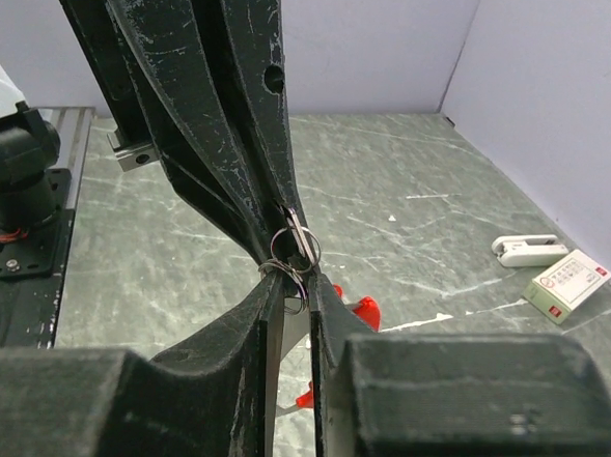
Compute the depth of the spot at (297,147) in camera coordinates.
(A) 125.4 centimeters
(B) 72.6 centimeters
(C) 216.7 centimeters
B
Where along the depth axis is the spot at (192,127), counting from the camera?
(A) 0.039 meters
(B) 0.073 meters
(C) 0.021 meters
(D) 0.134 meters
D
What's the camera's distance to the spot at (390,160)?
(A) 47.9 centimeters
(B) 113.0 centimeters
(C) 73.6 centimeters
C
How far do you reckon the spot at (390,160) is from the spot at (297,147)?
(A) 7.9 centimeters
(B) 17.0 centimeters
B
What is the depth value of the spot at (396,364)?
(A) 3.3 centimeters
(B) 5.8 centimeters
A
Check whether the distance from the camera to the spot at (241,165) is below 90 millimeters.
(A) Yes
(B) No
B
